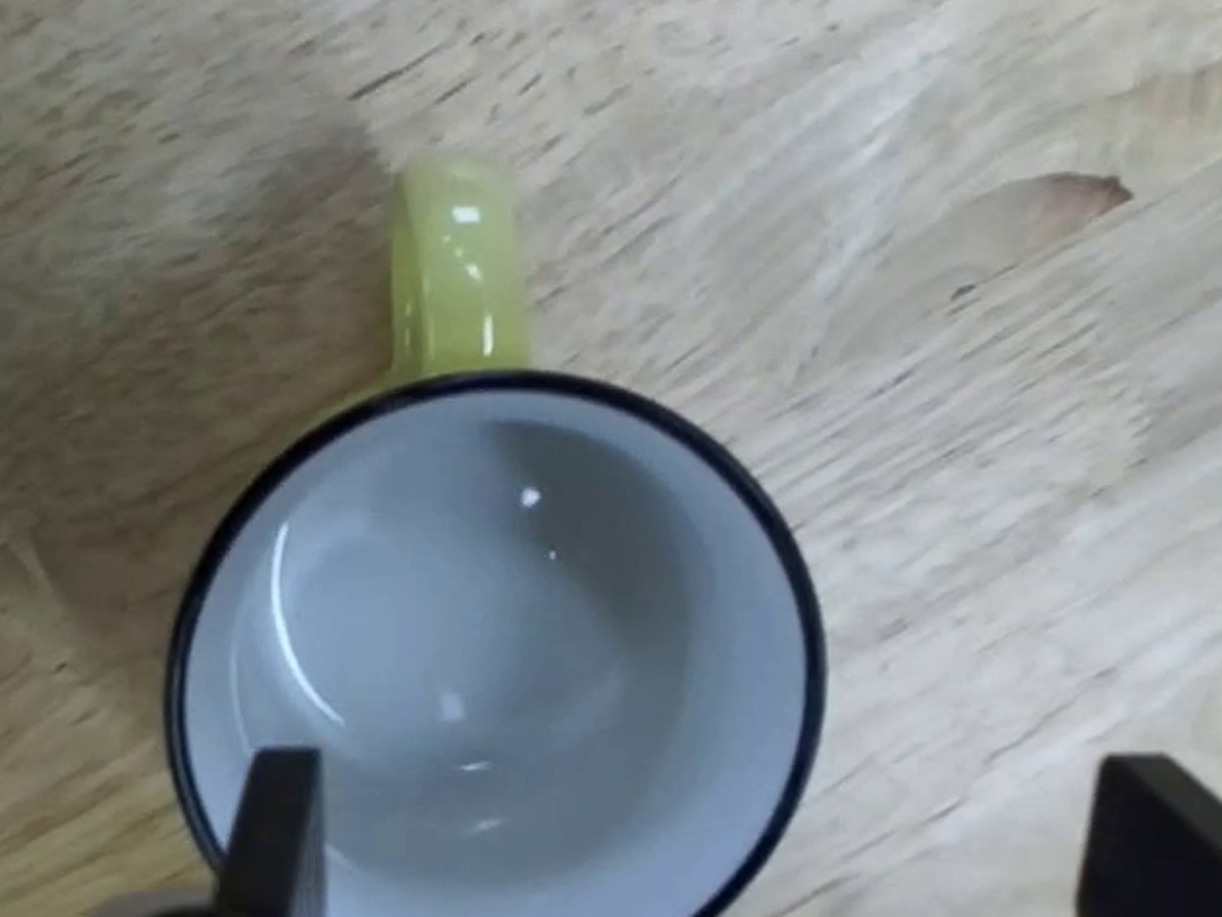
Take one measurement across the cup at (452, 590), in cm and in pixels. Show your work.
Actual span ≈ 9.1 cm
Endpoints: (252, 485), (806, 777)
Apparent span = √((806 - 252)² + (777 - 485)²) = 626 px
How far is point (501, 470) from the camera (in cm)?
26.9
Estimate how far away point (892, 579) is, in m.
0.30
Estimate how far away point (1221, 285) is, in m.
0.29
